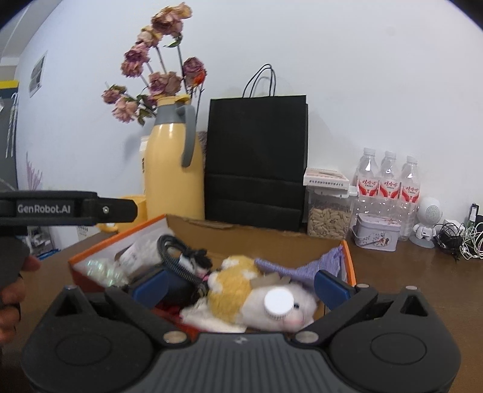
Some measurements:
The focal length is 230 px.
The span of the white round cap from edge to edge is 1.1 in.
In camera coordinates, the white round cap has a depth of 7.8 in.
Of the small tin and the box, the lower depth value goes to the box.
